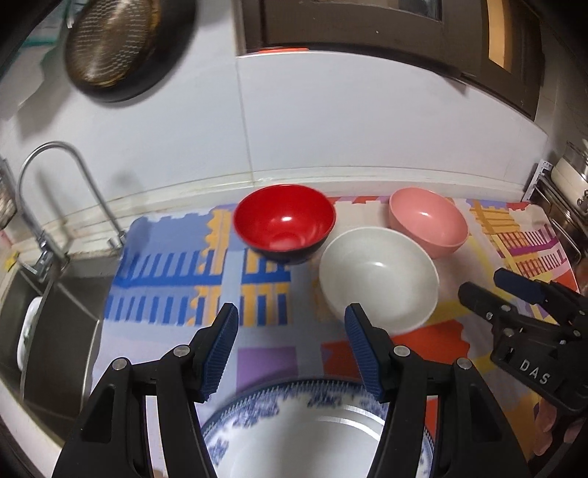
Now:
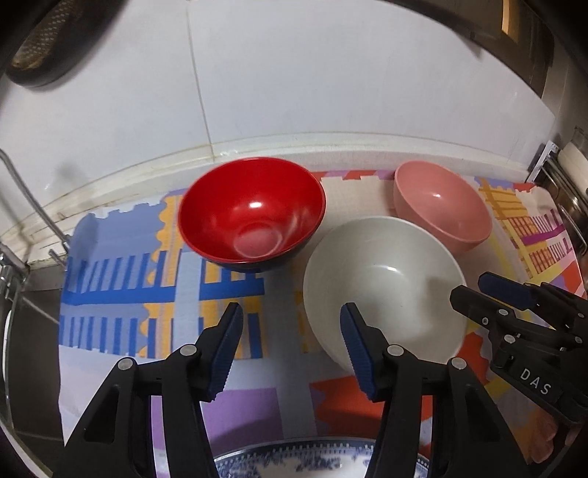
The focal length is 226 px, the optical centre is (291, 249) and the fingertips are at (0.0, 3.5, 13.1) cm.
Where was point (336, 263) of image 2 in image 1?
[342, 258]
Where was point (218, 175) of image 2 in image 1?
[260, 196]
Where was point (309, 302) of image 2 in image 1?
[322, 287]
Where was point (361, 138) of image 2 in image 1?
[367, 171]
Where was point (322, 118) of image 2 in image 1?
[337, 156]
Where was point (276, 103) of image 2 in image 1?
[303, 143]
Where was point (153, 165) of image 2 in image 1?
[203, 183]
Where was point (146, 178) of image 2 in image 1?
[196, 194]
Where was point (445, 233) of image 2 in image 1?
[429, 241]
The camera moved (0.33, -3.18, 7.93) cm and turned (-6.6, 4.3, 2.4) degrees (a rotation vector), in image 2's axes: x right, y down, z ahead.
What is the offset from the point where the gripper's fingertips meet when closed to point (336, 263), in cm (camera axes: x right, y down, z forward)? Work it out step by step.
Same point in image 1: (342, 258)
Lens distortion: small
With the camera's turn undone = (342, 258) rotated by (6.6, -4.3, -2.4) degrees = (324, 230)
Disparity in y = 230 - 263 = -33 px
Pixels from centre = 230 - 249 = -19 px
Depth = (focal length * move down - pixels from centre * move ahead) / disparity = (226 * (-3.18) - (-19) * 7.93) / (-33) = (-718.68 - (-150.67)) / (-33) = -568.01 / (-33) = 17.2 cm
Right of the camera = (x - centre x) * depth / focal length = (336 - 291) * 17.2 / 226 = 3.4 cm
Down from the camera = (y - centre y) * depth / focal length = (263 - 249) * 17.2 / 226 = 1.1 cm
From the fingertips = (right, down, depth) - fingertips = (3.4, 1.1, 17.2) - (0.0, 3.5, 13.1) = (3.4, -2.4, 4.1) cm
Between the fingers? no
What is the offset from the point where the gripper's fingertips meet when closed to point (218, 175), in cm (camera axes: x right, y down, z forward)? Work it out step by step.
Same point in image 1: (260, 196)
Lens distortion: too large to triangulate
Estimated depth ~ 20.1 cm
Right of the camera ~ -7.0 cm
Down from the camera ~ -7.1 cm
From the fingertips = (right, down, depth) - fingertips = (-7.0, -7.1, 20.1) - (0.0, 3.5, 13.1) = (-7.0, -10.6, 7.0) cm
Between the fingers? no
